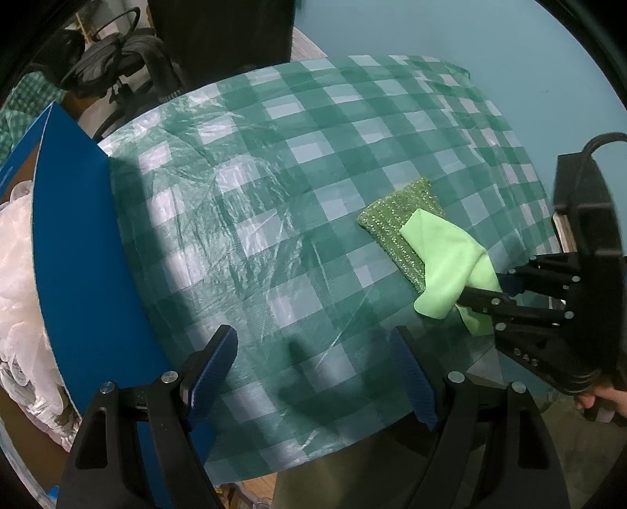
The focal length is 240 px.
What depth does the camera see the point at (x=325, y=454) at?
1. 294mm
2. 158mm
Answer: 2.
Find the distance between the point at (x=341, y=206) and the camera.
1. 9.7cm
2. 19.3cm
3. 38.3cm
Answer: 2.
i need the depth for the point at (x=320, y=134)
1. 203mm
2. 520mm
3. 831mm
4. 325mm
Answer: 1.
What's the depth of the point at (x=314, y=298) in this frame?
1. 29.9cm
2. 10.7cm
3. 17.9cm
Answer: 3.
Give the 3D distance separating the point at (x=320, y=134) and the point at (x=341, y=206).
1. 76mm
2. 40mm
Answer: 1.
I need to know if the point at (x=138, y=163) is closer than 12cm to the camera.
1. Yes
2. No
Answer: 2.
